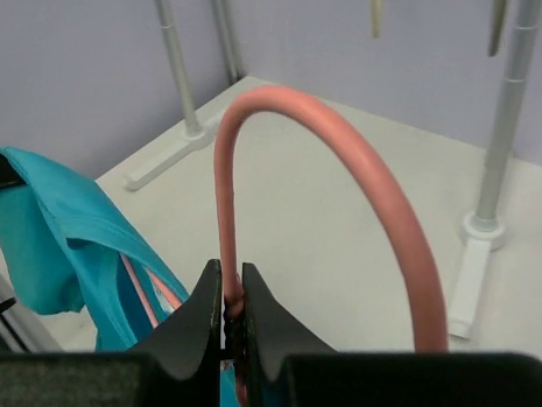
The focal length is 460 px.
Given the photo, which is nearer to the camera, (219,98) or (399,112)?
(399,112)

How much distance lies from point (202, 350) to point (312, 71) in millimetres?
945

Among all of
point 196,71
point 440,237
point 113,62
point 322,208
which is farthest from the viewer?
point 196,71

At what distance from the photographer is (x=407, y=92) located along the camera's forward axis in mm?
847

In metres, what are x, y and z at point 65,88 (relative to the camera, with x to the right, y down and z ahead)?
(-0.384, -0.216, 0.829)

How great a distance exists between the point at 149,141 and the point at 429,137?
1.948 ft

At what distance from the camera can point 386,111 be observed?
0.904 m

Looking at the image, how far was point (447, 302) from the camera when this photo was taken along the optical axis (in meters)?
0.604

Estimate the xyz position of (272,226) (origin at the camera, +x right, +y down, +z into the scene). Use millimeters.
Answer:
(1, 38, 744)

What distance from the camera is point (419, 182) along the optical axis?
77.4cm

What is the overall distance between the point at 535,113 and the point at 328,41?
1.259 ft

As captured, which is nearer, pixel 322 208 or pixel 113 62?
pixel 322 208

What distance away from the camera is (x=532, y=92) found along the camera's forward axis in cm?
70.1

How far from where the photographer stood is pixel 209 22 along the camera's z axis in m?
1.026

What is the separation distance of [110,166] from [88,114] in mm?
131

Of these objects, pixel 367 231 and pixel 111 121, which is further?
pixel 111 121

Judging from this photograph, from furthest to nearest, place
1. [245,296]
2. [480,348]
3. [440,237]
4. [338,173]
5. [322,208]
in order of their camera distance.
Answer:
[338,173], [322,208], [440,237], [480,348], [245,296]

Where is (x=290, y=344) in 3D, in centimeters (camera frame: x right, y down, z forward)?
(0.3, 2.6, 8.2)

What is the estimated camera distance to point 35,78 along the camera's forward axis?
2.554ft

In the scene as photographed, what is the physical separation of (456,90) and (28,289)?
2.301ft

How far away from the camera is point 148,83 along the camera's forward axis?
96.7cm

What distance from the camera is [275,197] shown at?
0.793 m

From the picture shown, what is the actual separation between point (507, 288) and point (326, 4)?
56.7 cm
